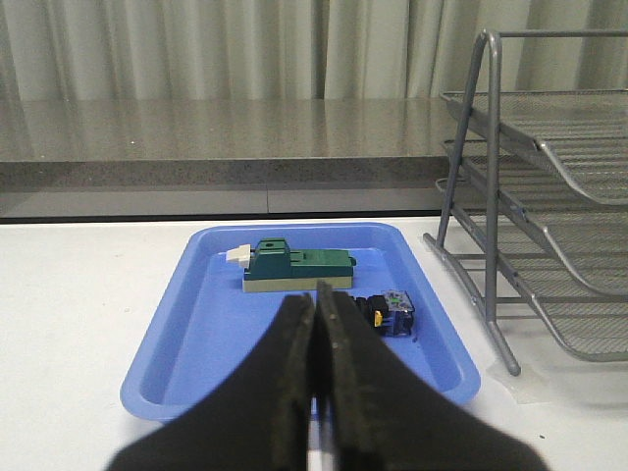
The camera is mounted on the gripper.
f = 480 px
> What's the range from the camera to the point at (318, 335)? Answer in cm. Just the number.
10.8
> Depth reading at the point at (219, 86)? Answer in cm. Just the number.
130.1
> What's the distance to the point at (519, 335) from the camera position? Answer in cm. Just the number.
45.8
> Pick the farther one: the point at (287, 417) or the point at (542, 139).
point at (542, 139)
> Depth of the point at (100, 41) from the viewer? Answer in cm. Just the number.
127.9
